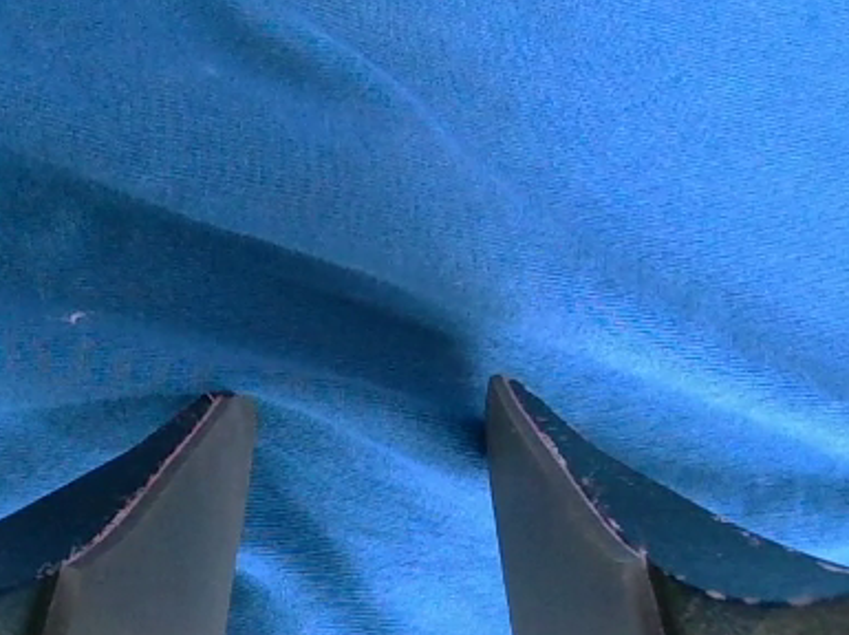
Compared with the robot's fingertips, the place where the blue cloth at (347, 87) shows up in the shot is higher.
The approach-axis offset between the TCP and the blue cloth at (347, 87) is 3.2 cm.
